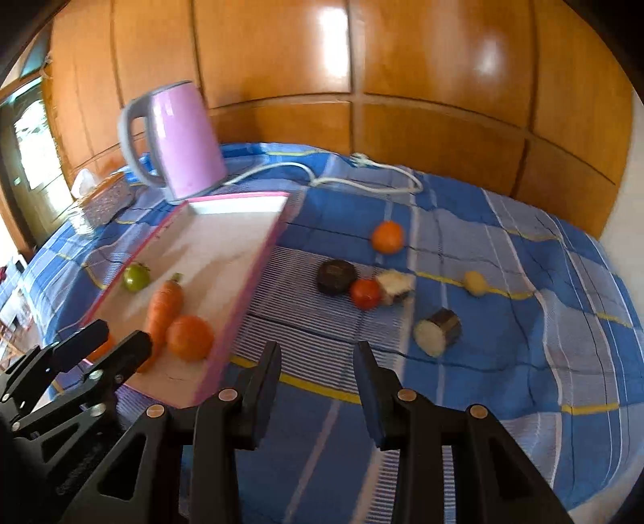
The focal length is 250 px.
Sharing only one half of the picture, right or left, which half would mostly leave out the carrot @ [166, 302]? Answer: Right
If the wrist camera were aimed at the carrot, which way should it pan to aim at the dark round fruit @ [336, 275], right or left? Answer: Right
